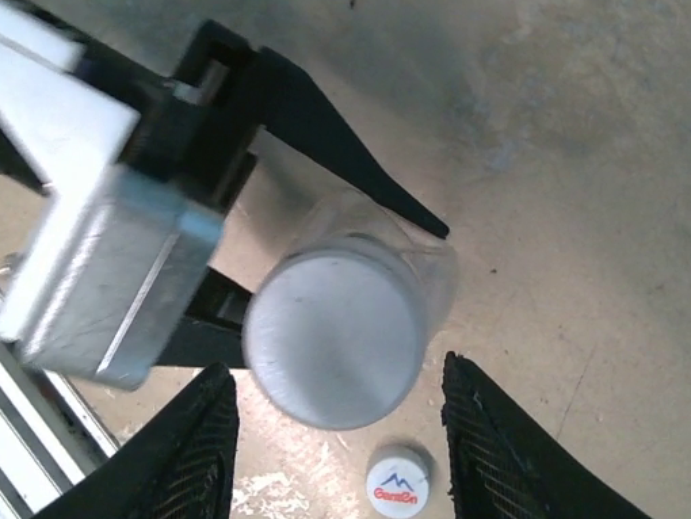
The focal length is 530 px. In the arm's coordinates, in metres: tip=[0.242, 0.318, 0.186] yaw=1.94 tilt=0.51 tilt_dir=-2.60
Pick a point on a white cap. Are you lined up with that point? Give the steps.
White cap: at (400, 484)
Spot straight below the gripper: (347, 366)
Error right in the image ≈ 0.011 m
Error up in the image ≈ -0.102 m
Image right, in the arm's axes = (cos(yaw), sin(yaw)) = (cos(1.94), sin(1.94)) = (-0.361, 0.933)
Image up, in the arm's axes = (-sin(yaw), cos(yaw)) = (-0.933, -0.361)
Move = error right × image right + error up × image up = 0.011 × (-0.361, 0.933) + (-0.102) × (-0.933, -0.361) = (0.091, 0.047) m
Goal = tip + move = (0.242, 0.318) + (0.091, 0.047) = (0.333, 0.365) m
Length of the move = √(0.091² + 0.047²) = 0.102 m
Lined up (within 0.02 m)? 0.102 ≥ 0.02, so no
